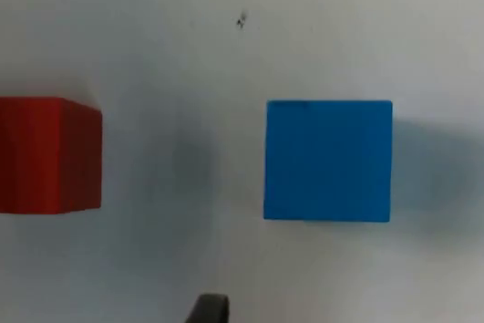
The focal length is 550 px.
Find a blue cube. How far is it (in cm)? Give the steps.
Pixel: (327, 159)
Endpoints: (265, 158), (391, 161)
Apparent size = sqrt((391 - 265)**2 + (161 - 158)**2) = 126 px
True size ~ 4.9 cm
Distance = focal length * true size / apparent size = 550 * 4.9 / 126 = 21.4 cm
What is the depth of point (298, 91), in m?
0.273
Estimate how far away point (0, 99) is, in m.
0.233
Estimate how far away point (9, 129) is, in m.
0.232
